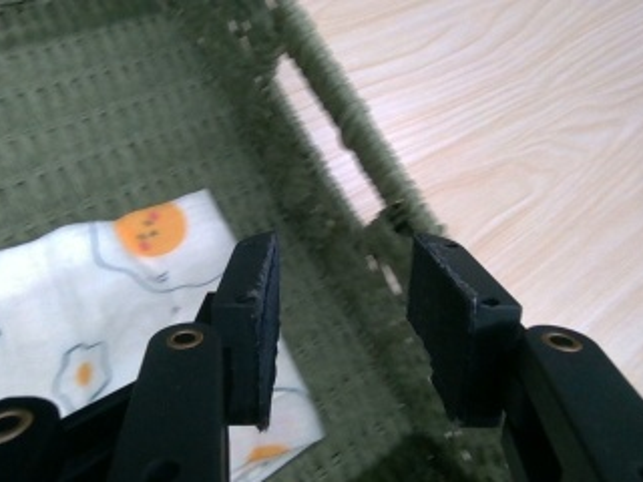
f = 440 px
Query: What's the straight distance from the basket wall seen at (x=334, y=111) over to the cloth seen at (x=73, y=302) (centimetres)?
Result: Around 14.4 centimeters
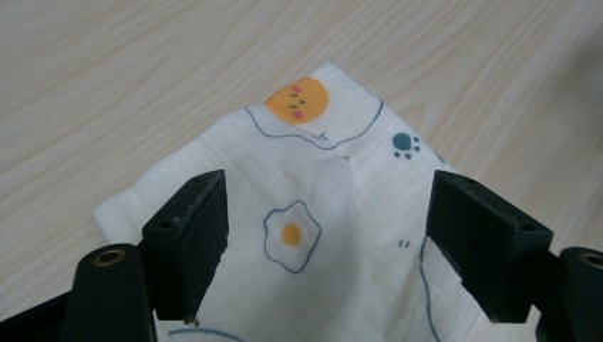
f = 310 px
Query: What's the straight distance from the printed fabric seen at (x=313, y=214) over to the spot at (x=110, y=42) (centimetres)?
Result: Around 17.6 centimeters
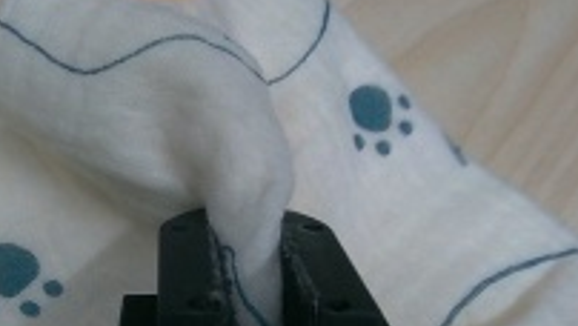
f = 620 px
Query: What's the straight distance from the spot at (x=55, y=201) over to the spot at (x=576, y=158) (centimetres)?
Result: Around 11.6 centimeters
